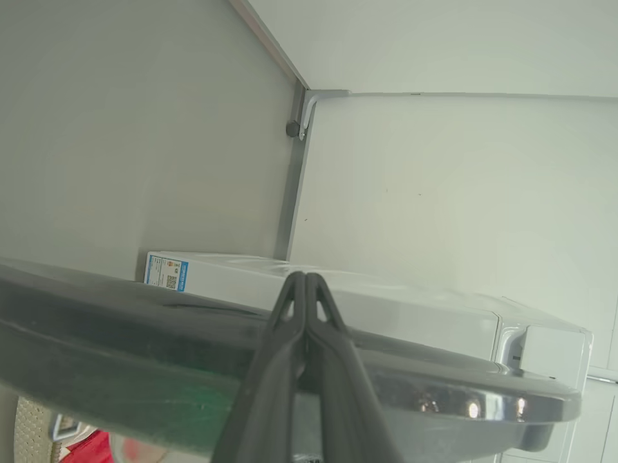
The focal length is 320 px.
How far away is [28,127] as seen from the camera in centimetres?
42.5

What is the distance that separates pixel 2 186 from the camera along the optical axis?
400mm

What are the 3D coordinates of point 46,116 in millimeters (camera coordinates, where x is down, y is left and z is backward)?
(-171, 386, -446)

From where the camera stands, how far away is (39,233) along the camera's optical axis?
1.485ft

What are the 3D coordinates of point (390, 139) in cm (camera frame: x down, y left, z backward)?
(-28.1, -25.0, -97.2)

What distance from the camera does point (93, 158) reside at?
525mm

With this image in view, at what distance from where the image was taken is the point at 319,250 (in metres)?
0.996

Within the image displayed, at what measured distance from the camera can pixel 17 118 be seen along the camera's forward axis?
41.0cm

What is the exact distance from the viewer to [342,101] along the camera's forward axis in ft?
3.390

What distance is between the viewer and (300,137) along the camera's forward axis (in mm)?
1088

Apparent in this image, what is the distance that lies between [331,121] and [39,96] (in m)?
0.780

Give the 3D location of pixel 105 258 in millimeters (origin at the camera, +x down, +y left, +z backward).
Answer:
(49, 369, -553)

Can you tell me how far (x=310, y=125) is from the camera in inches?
42.18
